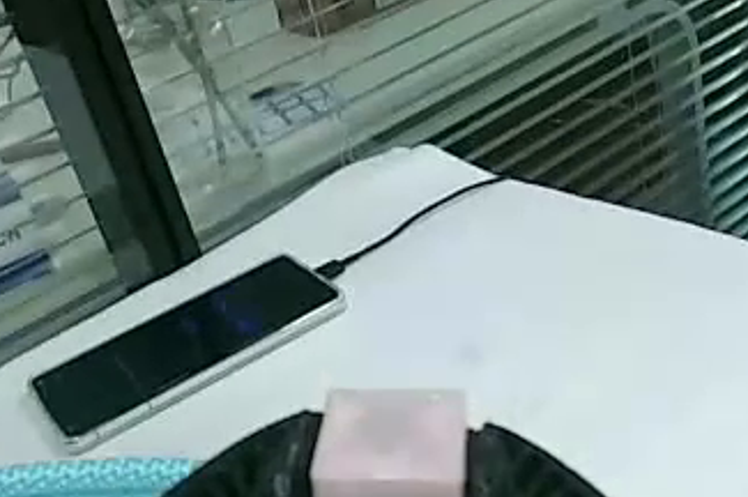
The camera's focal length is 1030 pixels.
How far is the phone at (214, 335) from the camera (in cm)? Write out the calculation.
Actual size ≈ 16.3 cm
Opposite edges: (51, 417), (325, 281)
Size in pixels = √((325 − 51)² + (417 − 281)²) = 306 px
Distance = focal length × actual size / size in pixels = 1030 × 16.3 / 306 = 54.9 cm
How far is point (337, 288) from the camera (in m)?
0.58
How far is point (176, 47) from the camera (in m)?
0.71
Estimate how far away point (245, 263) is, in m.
0.65
